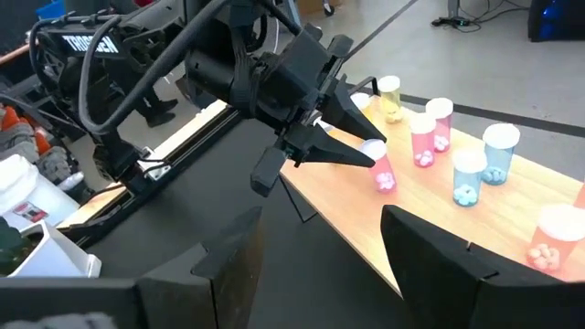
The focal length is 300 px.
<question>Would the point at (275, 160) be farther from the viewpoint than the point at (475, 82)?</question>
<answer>no</answer>
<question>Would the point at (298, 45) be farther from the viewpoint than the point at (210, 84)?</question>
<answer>no</answer>
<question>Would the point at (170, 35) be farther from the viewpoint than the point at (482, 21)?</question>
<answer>no</answer>
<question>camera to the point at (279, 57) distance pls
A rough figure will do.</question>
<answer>245 mm</answer>
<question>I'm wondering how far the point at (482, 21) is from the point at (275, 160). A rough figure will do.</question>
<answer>2751 mm</answer>
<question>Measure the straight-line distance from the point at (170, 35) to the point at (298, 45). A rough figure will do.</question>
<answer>117 mm</answer>
